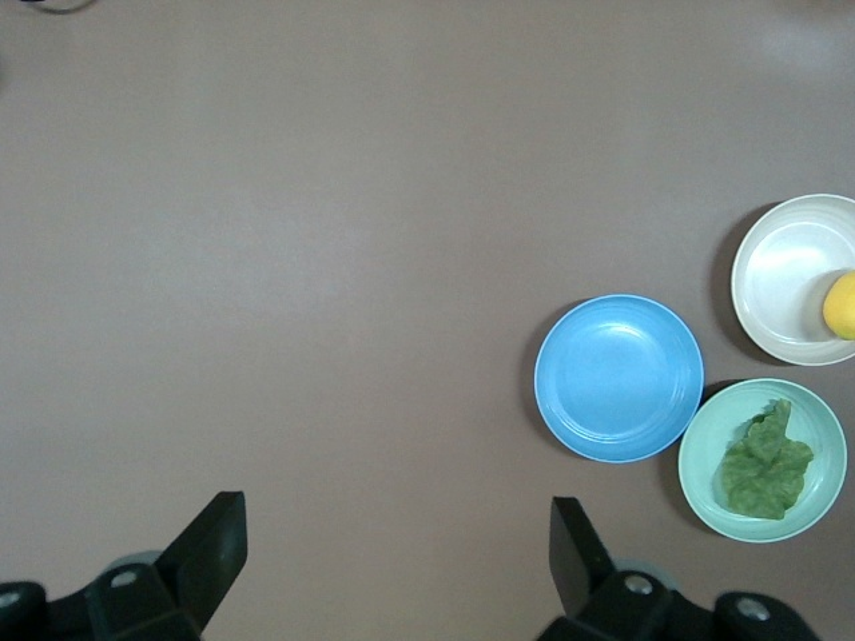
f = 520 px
Operator: I need the width of the plate at (619, 367). Use m. Tell me briefly.
Robot: About 0.195 metres across.
Operator: Report the point-to-point distance between the plate at (619, 367) and the lettuce at (764, 466). Use m. Tell me briefly.
Robot: 0.215 metres
Operator: the depth at the lettuce in m? Answer in a sentence.
Robot: The camera is 0.619 metres from the lettuce.
